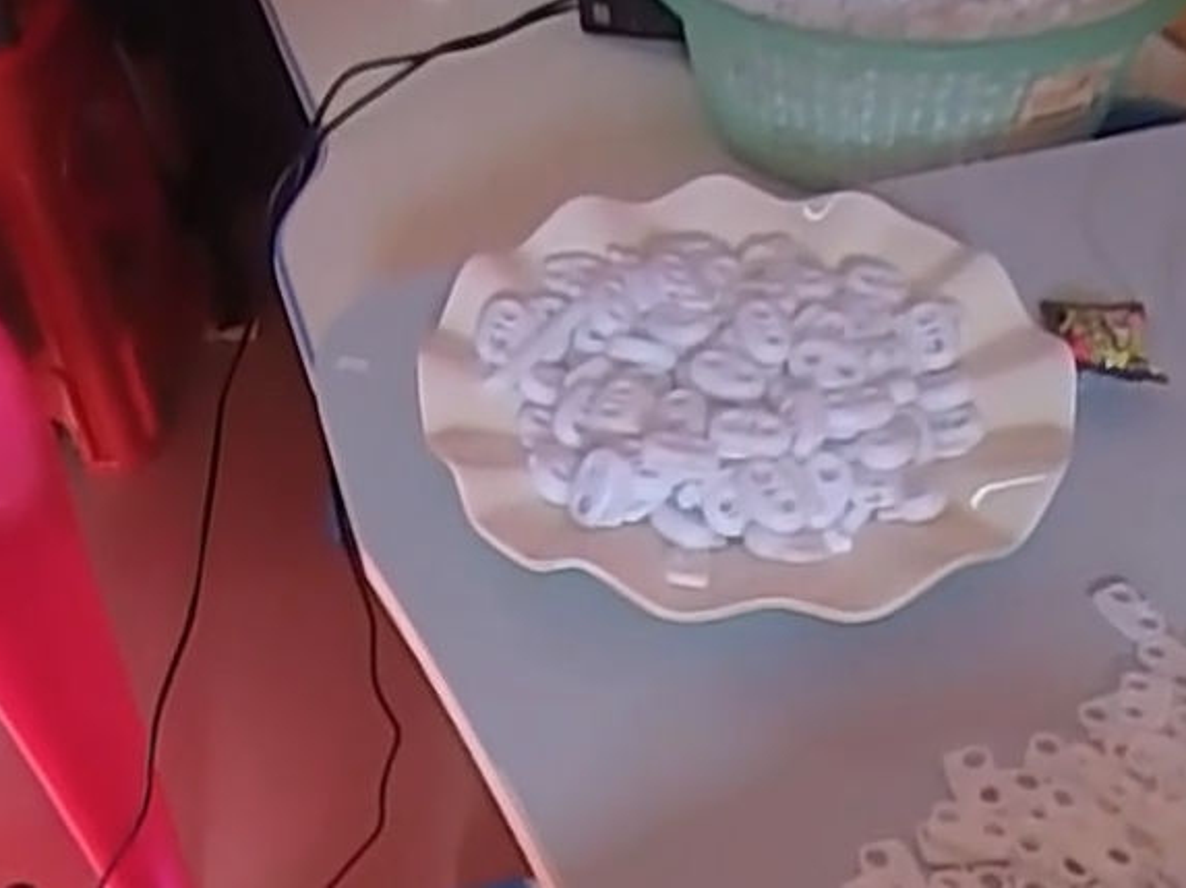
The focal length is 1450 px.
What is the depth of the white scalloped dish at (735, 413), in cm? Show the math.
Edges: (419, 396), (1075, 396)
Actual span: about 18.9 cm
Apparent span = 1075 - 419 = 656 px
Distance = focal length * actual span / apparent span = 1450 * 18.9 / 656 = 41.8 cm
